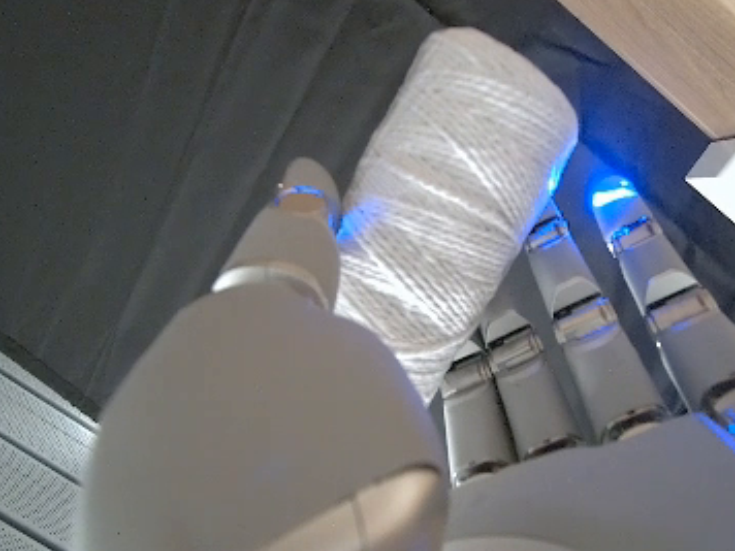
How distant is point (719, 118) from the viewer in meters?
0.414

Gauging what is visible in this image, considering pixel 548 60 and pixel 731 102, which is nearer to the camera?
pixel 731 102

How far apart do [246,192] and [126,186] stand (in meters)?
0.182

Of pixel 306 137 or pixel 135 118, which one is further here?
pixel 135 118

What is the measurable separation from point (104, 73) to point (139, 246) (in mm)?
215

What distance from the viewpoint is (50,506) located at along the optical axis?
142.9cm

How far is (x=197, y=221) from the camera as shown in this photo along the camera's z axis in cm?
72.3

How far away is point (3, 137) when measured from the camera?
78.2cm

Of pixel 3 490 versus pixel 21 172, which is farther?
pixel 3 490

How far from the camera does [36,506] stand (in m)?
1.410

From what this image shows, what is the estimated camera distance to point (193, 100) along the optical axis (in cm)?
68.7

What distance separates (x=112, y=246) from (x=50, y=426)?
1.229m

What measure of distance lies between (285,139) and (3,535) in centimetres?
133.4

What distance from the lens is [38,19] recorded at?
2.382 ft

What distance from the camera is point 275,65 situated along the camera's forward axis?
646 mm

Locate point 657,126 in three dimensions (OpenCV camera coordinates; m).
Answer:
(0.346, -0.162, 0.520)

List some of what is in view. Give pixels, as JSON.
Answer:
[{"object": "white string", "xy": [446, 199]}]

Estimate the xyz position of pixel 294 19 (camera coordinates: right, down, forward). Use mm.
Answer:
(-83, -287, 627)
